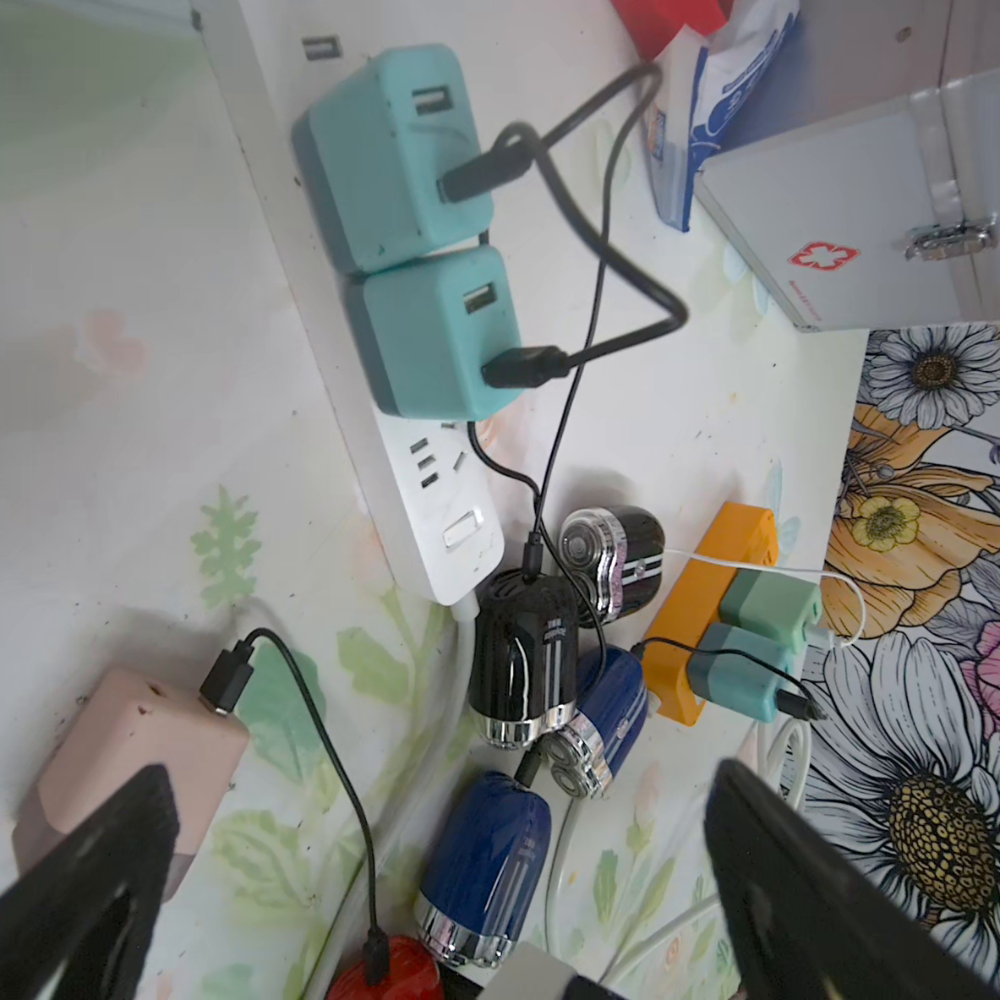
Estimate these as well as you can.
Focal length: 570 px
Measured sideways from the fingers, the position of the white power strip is 4.6 centimeters left.
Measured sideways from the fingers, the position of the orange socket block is 20.6 centimeters right.
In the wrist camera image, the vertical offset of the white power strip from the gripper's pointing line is 11.7 centimeters up.
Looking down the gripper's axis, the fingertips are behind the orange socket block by 27.9 centimeters.
